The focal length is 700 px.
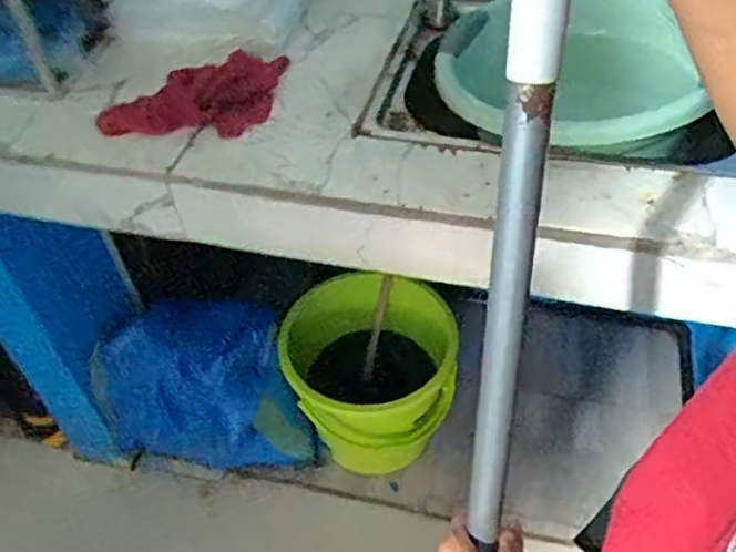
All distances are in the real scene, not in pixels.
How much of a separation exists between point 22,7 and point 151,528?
4.351 feet

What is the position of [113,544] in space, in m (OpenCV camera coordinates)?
(-0.616, 0.651, 1.699)

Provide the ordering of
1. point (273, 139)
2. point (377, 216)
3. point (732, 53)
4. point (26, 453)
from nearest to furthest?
point (732, 53) < point (377, 216) < point (273, 139) < point (26, 453)

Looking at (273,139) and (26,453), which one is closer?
(273,139)

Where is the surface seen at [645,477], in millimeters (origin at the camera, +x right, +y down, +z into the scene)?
(126, 91, 318)

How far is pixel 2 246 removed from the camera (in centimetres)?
105.8

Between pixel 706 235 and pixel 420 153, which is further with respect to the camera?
pixel 420 153

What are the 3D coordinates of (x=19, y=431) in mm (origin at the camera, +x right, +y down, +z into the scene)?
(-722, 322, 1452)

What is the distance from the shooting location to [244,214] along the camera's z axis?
30.42 inches

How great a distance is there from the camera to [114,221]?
34.45 inches

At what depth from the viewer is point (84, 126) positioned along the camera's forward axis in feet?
2.789

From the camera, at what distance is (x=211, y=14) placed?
95.2 centimetres

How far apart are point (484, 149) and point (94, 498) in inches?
52.06

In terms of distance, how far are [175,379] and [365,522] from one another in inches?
35.80

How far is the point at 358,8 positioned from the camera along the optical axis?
1.096 m

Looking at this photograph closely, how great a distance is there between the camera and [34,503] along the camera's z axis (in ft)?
5.163

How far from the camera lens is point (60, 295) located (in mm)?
1175

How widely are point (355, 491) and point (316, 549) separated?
0.614 metres

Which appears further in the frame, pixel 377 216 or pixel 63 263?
pixel 63 263

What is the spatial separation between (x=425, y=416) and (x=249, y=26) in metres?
0.735

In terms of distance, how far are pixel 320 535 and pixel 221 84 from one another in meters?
1.426

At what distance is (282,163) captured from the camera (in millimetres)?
805

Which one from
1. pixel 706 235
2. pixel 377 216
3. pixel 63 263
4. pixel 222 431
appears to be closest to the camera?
pixel 706 235
